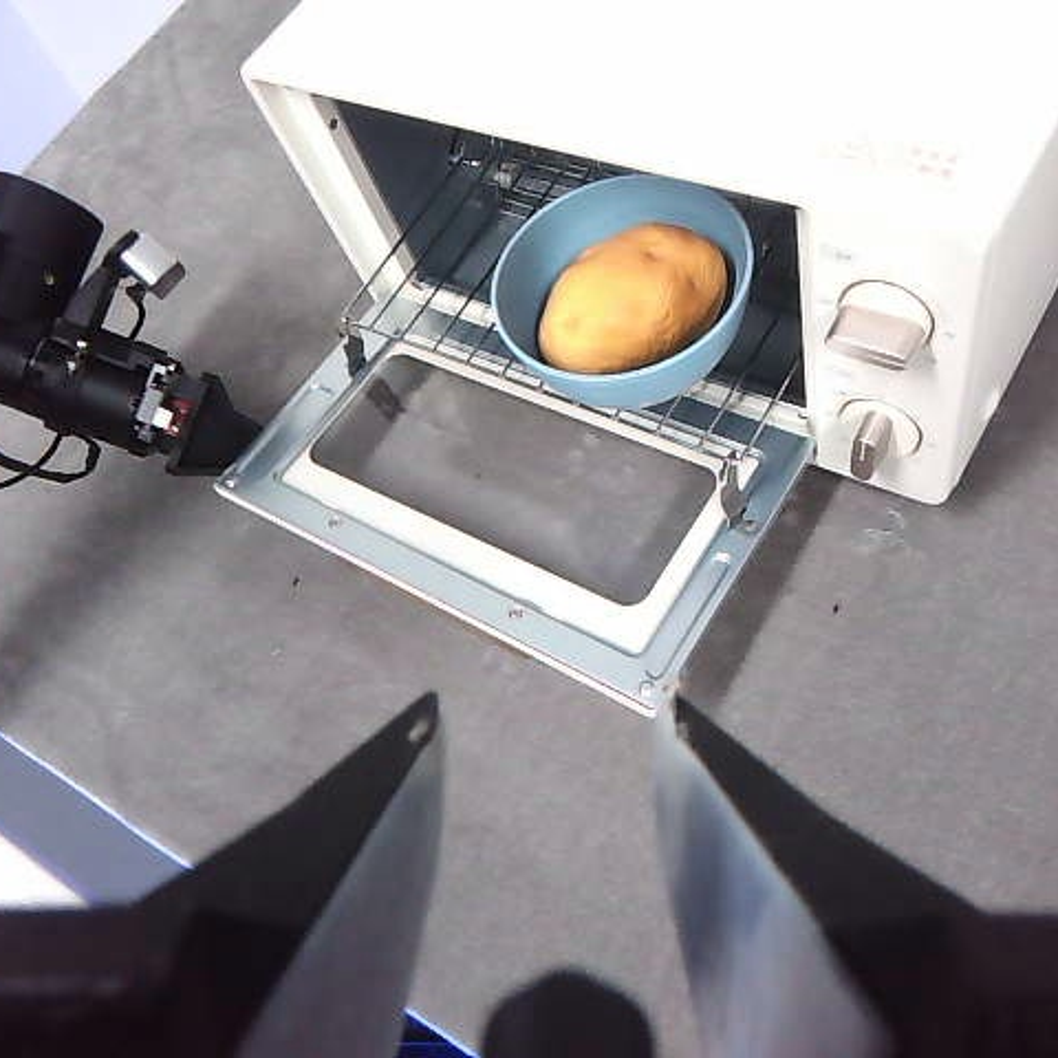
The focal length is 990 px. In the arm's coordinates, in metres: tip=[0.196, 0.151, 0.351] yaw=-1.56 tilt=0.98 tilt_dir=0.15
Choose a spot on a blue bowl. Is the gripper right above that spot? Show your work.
Blue bowl: pixel (589, 214)
Where the gripper would land: (707, 1044)
Error right in the image: about -0.019 m
Error up in the image: about 0.330 m
Image right, in the arm's axes = (cos(yaw), sin(yaw)) = (cos(-1.56), sin(-1.56)) = (0.011, -1.000)
Image up, in the arm's axes = (-sin(yaw), cos(yaw)) = (1.000, 0.011)
Move = error right * image right + error up * image up = -0.019 * (0.011, -1.000) + 0.330 * (1.000, 0.011) = (0.330, 0.023) m
New position = tip + move = (0.196, 0.151) + (0.330, 0.023) = (0.526, 0.174) m
Distance to move = sqrt(0.330^2 + 0.023^2) = 0.331 m
Lined up (within 0.02 m)? 0.331 >= 0.02, so no
